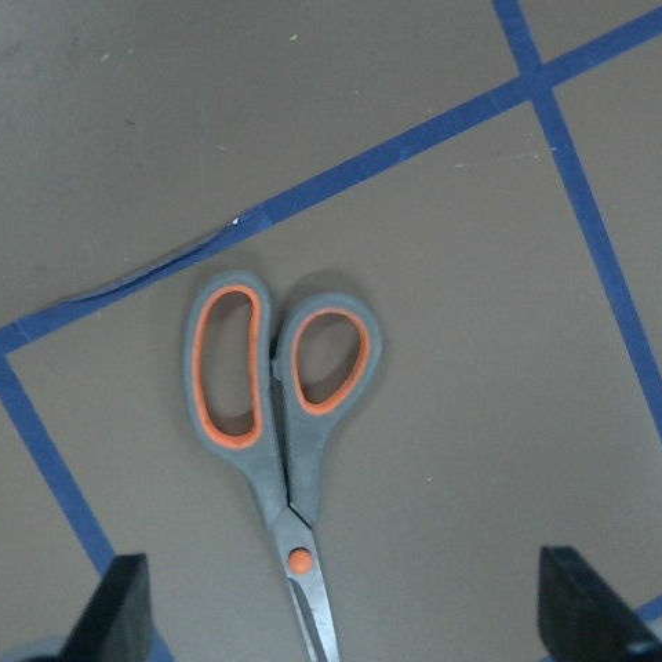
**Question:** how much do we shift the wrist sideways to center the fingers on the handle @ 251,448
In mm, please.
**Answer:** left by 29

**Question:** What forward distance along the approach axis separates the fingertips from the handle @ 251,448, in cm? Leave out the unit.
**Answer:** 9

